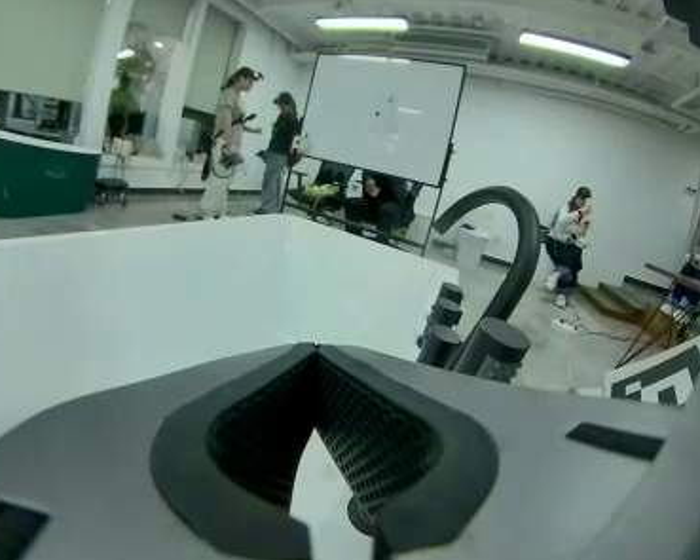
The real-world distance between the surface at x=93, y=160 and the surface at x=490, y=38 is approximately 4.24 m.
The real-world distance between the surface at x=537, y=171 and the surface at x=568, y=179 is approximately 0.42 m.
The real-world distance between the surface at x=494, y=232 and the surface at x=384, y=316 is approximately 3.29 m.
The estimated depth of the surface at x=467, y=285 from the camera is 2.78 m.
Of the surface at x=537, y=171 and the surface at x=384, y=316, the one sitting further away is the surface at x=537, y=171.
